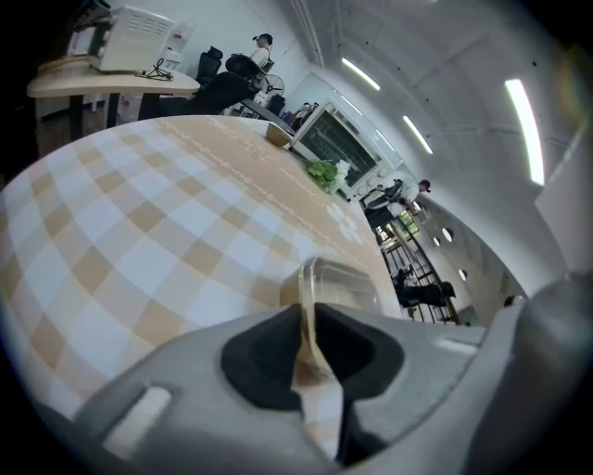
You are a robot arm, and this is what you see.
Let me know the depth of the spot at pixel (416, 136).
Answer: 127.2 inches
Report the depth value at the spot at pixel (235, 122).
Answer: 14.4 inches
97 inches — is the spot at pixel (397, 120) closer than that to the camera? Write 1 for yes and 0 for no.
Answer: 0
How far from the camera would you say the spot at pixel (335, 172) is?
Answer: 18.7 inches
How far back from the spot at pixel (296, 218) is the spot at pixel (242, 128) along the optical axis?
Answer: 4.1 inches
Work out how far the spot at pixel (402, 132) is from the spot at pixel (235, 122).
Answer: 214.5 inches
